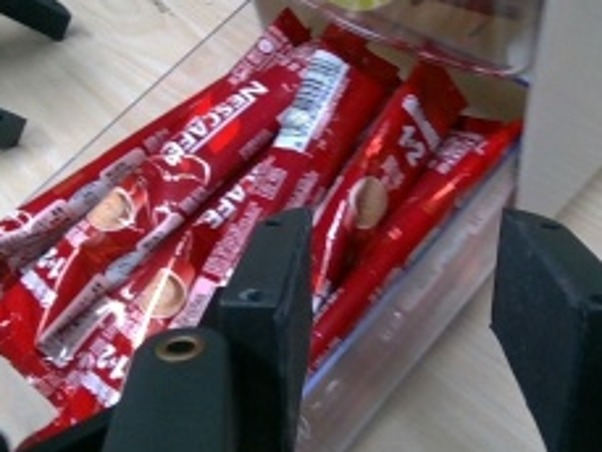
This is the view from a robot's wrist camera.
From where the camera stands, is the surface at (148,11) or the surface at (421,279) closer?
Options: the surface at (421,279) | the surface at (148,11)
the surface at (421,279)
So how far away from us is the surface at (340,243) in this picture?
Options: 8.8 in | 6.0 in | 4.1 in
6.0 in
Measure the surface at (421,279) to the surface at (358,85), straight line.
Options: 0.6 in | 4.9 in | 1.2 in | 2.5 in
2.5 in
